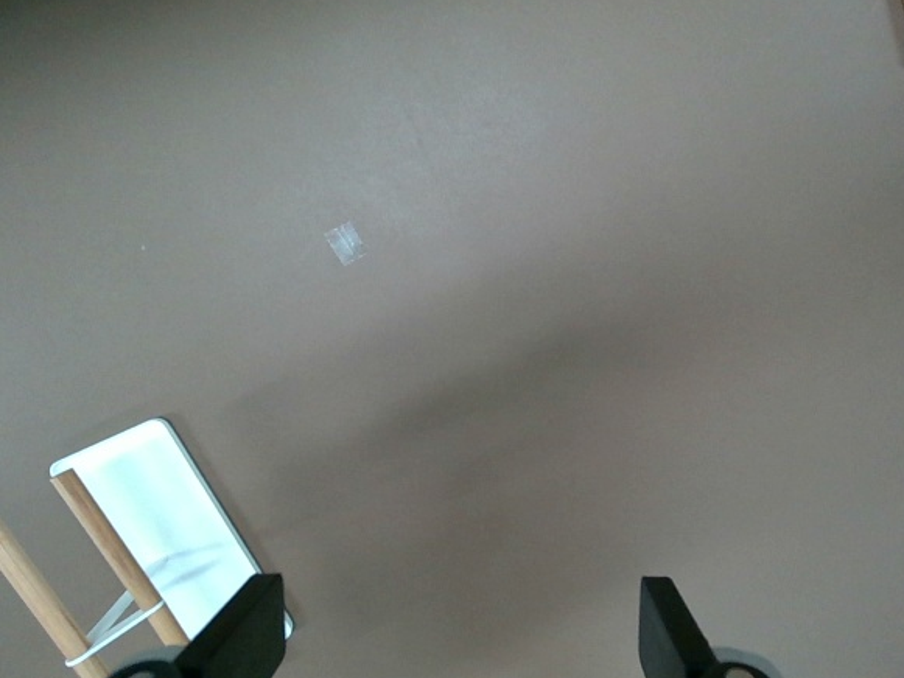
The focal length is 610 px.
Give the depth of the small white scrap at (344, 240) relative to the camera.
Answer:
Approximately 508 mm.
Should the TCP slide left or right to align with the small white scrap at (344, 240)?
Answer:
Left.
